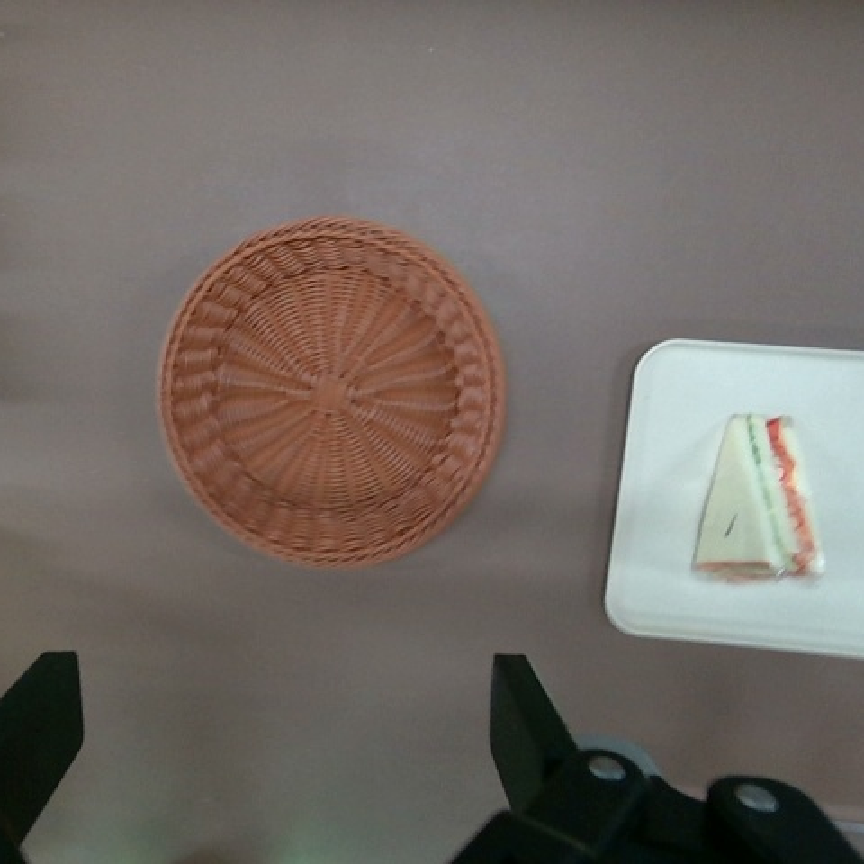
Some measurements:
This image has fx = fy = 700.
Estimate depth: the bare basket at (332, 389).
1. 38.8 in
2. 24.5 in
2
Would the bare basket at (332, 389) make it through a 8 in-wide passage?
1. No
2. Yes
1
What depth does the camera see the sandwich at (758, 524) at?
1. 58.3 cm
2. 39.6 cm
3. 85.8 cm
1
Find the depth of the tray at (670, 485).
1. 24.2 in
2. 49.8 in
1
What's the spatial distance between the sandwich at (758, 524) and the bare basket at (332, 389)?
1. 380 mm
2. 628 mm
1
